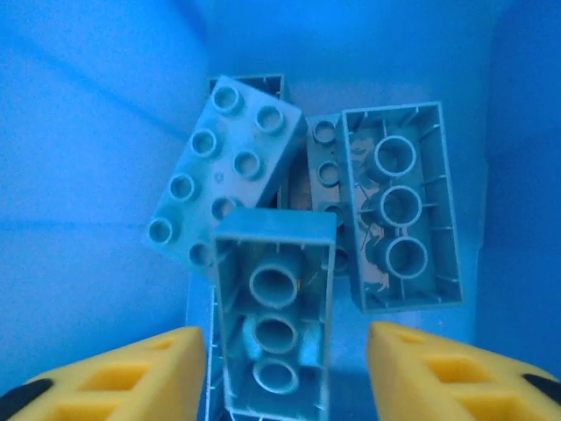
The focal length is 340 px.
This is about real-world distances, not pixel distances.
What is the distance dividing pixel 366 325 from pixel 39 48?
5.66 inches

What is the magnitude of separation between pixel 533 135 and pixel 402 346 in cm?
8.9

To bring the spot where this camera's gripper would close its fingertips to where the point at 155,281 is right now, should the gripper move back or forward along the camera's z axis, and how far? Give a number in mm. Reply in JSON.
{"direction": "forward", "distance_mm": 31}

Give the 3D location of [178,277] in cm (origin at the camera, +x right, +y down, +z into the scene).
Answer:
(-4.3, 2.8, 14.1)

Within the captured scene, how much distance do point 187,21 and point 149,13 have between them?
2.7 cm

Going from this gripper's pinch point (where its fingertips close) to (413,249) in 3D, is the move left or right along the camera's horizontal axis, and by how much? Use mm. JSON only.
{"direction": "right", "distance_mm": 41}

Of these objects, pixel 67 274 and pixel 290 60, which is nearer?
pixel 67 274

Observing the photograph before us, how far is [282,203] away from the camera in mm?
131

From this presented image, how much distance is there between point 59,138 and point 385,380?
9.5cm

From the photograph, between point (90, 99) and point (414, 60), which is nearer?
point (90, 99)

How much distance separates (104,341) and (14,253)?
41 millimetres

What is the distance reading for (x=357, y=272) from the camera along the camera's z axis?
0.110 m

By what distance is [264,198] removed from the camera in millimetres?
113

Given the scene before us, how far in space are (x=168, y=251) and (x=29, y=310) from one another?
4.2 cm

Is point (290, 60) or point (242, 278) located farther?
point (290, 60)

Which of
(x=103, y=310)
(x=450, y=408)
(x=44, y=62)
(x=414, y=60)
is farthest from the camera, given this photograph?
(x=414, y=60)

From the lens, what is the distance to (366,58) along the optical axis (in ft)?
0.497

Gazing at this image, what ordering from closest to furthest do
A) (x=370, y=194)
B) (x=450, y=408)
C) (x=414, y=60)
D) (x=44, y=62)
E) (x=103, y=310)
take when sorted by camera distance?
(x=450, y=408) → (x=44, y=62) → (x=103, y=310) → (x=370, y=194) → (x=414, y=60)

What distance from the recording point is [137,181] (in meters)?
0.111

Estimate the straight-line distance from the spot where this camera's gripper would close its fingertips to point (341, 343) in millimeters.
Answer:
65

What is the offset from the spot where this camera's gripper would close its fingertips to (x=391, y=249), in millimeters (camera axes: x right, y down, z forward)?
(35, -23, 20)

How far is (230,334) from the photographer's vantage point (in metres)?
0.091

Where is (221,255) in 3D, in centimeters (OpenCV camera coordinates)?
(-1.5, 1.1, 8.3)

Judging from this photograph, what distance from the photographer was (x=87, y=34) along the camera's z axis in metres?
0.086

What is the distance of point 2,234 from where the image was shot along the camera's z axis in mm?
67

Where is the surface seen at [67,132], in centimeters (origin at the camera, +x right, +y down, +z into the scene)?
(-5.2, -1.9, 8.2)

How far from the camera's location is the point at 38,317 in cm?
7.6
